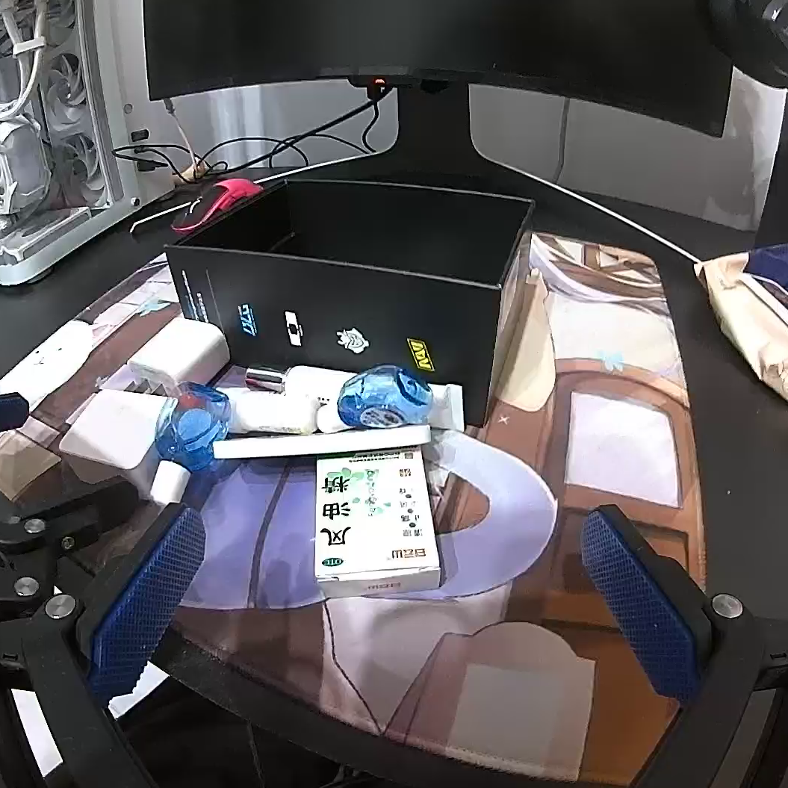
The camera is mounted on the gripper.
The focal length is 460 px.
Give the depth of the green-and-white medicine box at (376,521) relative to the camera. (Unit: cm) Depth: 15 cm.
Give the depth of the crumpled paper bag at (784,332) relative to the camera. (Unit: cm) Depth: 22 cm.
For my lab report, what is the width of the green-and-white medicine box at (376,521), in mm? The green-and-white medicine box at (376,521): about 40 mm.
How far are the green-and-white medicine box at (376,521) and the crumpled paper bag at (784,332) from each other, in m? I'd say 0.29 m.
